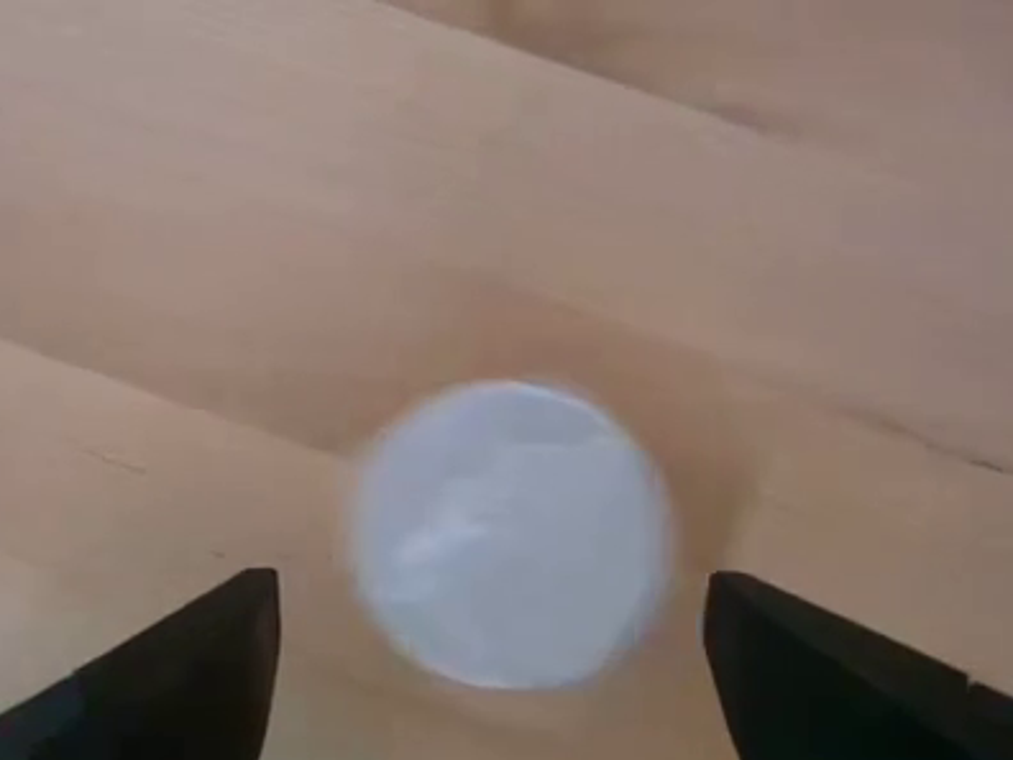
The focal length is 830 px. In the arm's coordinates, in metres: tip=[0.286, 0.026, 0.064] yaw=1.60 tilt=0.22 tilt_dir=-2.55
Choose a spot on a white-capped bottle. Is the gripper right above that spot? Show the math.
White-capped bottle: pixel (510, 533)
Spot straight below the gripper: (509, 568)
Gap right in the picture ≈ -0.001 m
Gap up in the picture ≈ 0.005 m
Picture right, in the arm's axes = (cos(yaw), sin(yaw)) = (cos(1.60), sin(1.60)) = (-0.029, 1.000)
Picture up, in the arm's axes = (-sin(yaw), cos(yaw)) = (-1.000, -0.029)
Move = gap right × picture right + gap up × picture up = -0.001 × (-0.029, 1.000) + 0.005 × (-1.000, -0.029) = (-0.005, -0.001) m
New position = tip + move = (0.286, 0.026) + (-0.005, -0.001) = (0.281, 0.025) m
Length of the move = √((-0.005)² + (-0.001)²) = 0.005 m
Lined up (within 0.02 m)? 0.005 < 0.02, so yes
